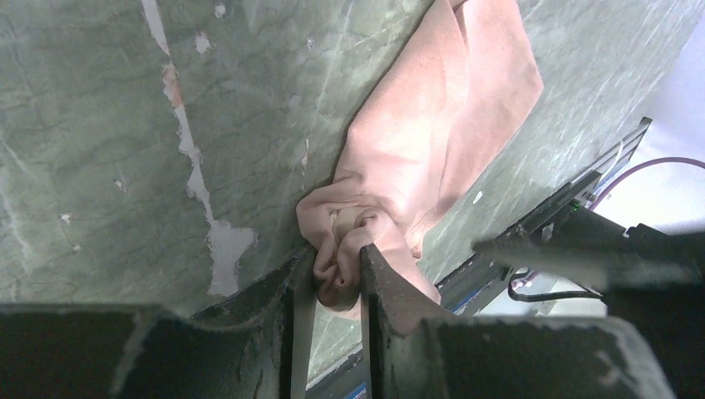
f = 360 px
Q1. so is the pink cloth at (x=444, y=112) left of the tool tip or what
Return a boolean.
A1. false

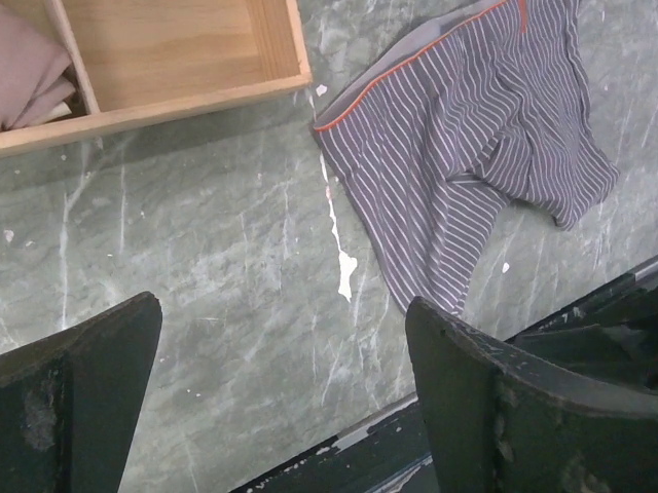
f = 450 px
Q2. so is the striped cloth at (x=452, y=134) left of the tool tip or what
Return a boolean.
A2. false

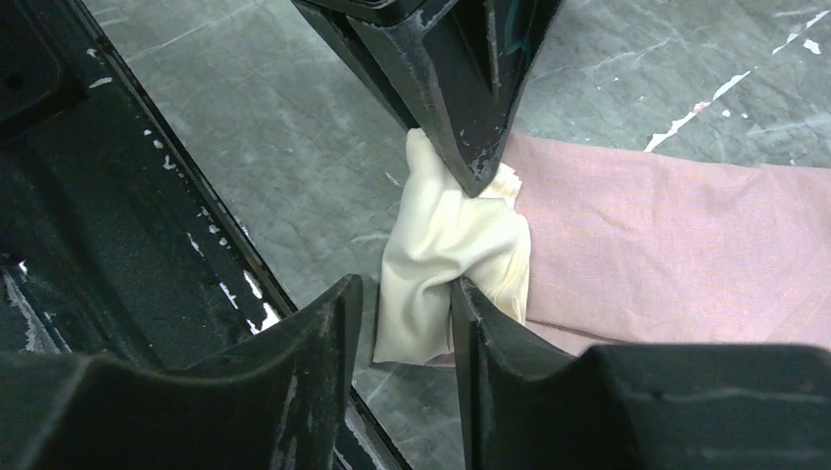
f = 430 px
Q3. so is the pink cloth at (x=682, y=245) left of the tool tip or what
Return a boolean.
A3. false

